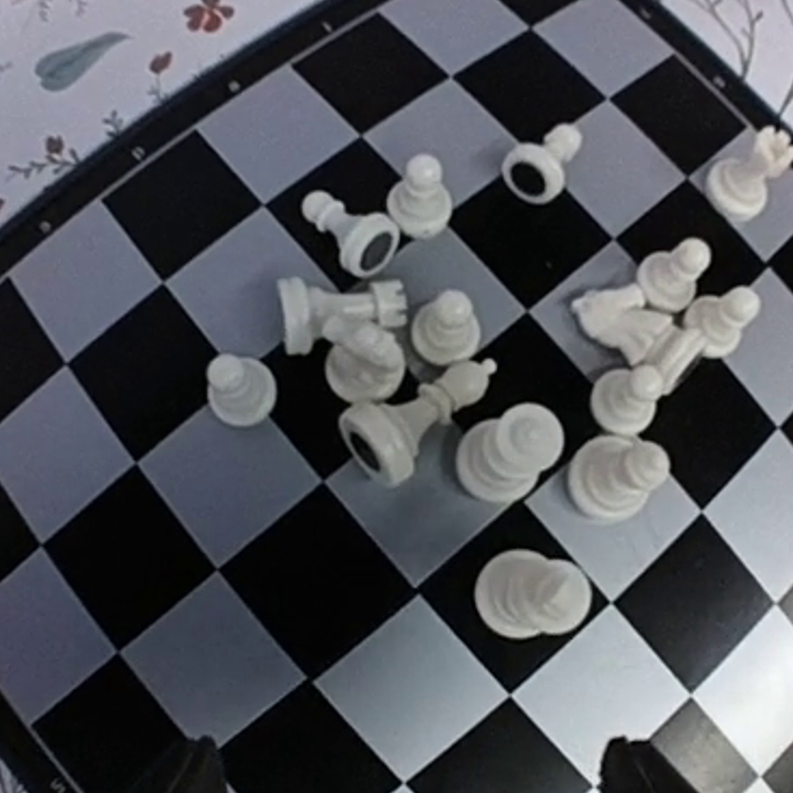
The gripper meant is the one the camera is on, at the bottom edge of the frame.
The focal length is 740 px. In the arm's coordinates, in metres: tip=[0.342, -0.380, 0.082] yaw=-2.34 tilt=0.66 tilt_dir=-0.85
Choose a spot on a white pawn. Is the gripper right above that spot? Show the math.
White pawn: at (530, 597)
Going straight down, the gripper lands at: (395, 695)
Error right in the picture ≈ 0.029 m
Error up in the picture ≈ 0.023 m
Picture right, in the arm's axes = (cos(yaw), sin(yaw)) = (cos(-2.34), sin(-2.34)) = (-0.696, -0.718)
Picture up, in the arm's axes = (-sin(yaw), cos(yaw)) = (0.718, -0.696)
Move = error right · picture right + error up · picture up = 0.029 · (-0.696, -0.718) + 0.023 · (0.718, -0.696) = (-0.004, -0.037) m
Target = tip + move = (0.342, -0.380) + (-0.004, -0.037) = (0.338, -0.417) m
Length of the move = √((-0.004)² + (-0.037)²) = 0.037 m
Lined up (within 0.02 m)? 0.037 ≥ 0.02, so no
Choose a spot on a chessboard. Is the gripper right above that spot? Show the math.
Chessboard: at (130, 575)
Going straight down, the gripper lands at: (395, 695)
Error right in the picture ≈ -0.061 m
Error up in the picture ≈ 0.026 m
Picture right, in the arm's axes = (cos(yaw), sin(yaw)) = (cos(-2.34), sin(-2.34)) = (-0.696, -0.718)
Picture up, in the arm's axes = (-sin(yaw), cos(yaw)) = (0.718, -0.696)
Move = error right · picture right + error up · picture up = -0.061 · (-0.696, -0.718) + 0.026 · (0.718, -0.696) = (0.061, 0.026) m
Target = tip + move = (0.342, -0.380) + (0.061, 0.026) = (0.403, -0.354) m
Length of the move = √(0.061² + 0.026²) = 0.066 m
Lined up (within 0.02 m)? 0.066 ≥ 0.02, so no
